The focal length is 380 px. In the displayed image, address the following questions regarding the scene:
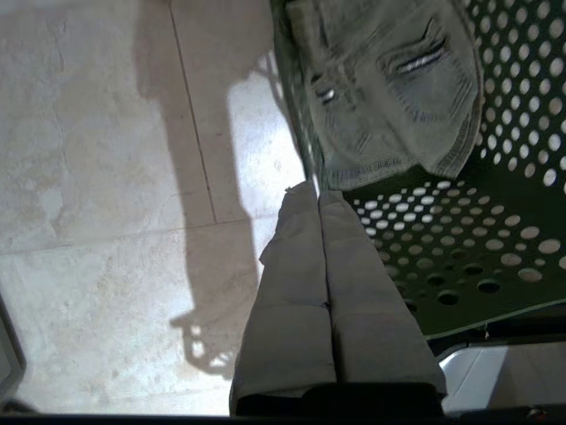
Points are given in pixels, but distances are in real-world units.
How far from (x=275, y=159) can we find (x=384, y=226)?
19.7 cm

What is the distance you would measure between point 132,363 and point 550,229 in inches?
27.15

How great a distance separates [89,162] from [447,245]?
51.4cm

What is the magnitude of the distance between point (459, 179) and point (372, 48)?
214 millimetres

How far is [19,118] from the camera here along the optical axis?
0.56 meters

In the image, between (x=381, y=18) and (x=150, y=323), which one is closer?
(x=381, y=18)

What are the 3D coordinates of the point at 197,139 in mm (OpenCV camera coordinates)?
(-128, -109, 573)

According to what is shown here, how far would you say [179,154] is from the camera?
0.58 metres

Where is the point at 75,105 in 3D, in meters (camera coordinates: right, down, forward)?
(-0.302, -0.154, 0.553)

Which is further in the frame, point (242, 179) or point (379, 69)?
point (242, 179)

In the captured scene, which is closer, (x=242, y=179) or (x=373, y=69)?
(x=373, y=69)

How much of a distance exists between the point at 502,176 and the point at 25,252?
0.73 m

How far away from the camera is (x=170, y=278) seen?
648mm

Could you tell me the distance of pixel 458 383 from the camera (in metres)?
0.43

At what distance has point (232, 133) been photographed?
572 mm

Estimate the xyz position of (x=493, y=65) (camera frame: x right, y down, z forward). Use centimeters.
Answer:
(25.3, -17.8, 46.3)

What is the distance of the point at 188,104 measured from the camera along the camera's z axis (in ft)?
1.82

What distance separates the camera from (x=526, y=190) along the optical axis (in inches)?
17.21

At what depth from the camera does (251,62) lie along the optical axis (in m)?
0.54

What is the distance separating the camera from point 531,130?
430 millimetres

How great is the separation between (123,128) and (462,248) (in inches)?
19.05
